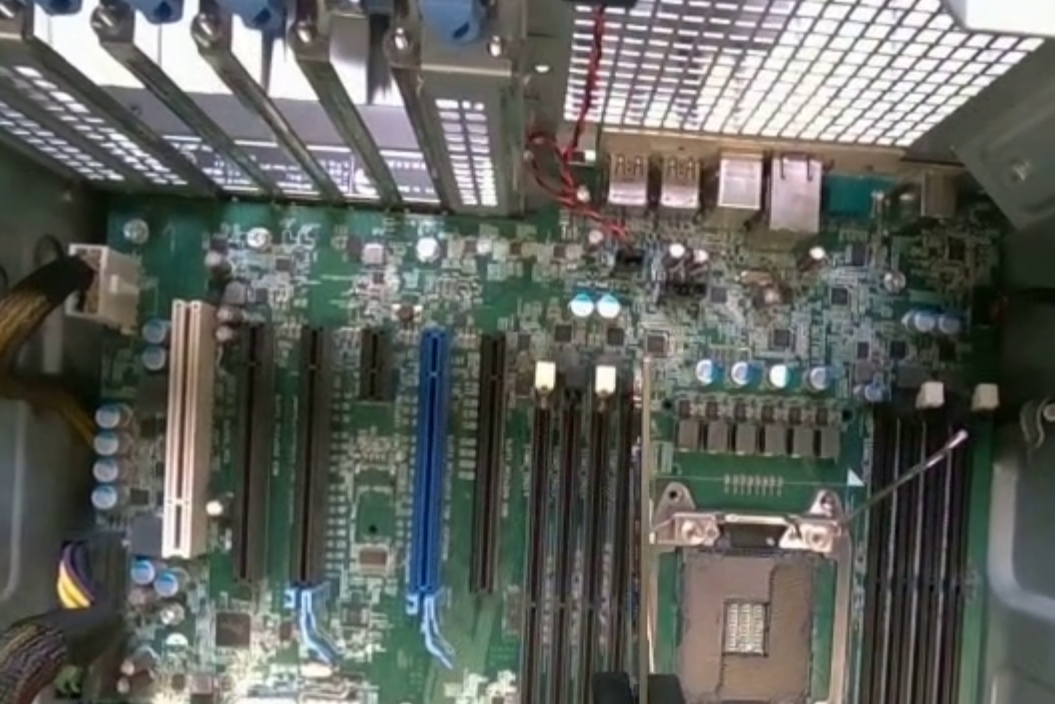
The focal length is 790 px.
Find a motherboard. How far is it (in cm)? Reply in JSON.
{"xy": [406, 447], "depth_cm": 27.8}
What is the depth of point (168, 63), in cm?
17.5
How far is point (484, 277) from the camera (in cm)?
27.9
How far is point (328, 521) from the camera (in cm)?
27.6
